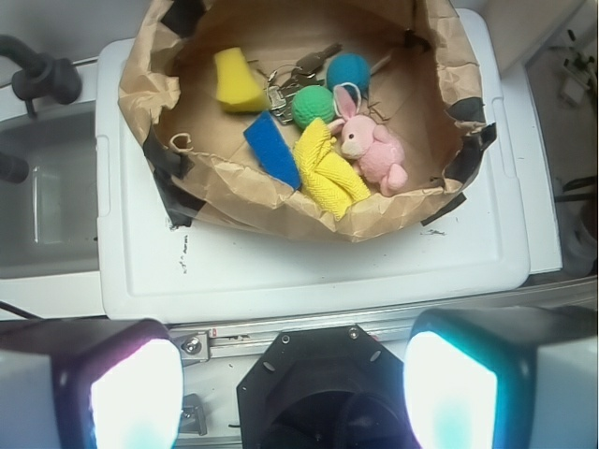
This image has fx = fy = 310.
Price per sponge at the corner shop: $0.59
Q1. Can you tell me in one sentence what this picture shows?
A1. An open brown paper bag sits on a white plastic lid beside a grey sink, holding a pink toy rabbit, a green ball, a blue ball, a set of keys, a yellow cloth and sponge-like blocks, with a gripper in the foreground.

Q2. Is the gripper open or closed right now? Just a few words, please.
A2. It is open.

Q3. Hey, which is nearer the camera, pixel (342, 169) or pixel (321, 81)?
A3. Pixel (342, 169)

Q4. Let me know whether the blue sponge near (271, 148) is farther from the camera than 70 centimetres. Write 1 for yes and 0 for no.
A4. 0

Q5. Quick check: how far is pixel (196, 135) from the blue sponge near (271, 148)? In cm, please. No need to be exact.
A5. Around 9 centimetres

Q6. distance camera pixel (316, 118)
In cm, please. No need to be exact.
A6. Around 27 centimetres

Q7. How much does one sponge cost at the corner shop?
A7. One sponge costs $0.59.

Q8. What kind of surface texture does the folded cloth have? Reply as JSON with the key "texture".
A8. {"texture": "bumpy weave"}

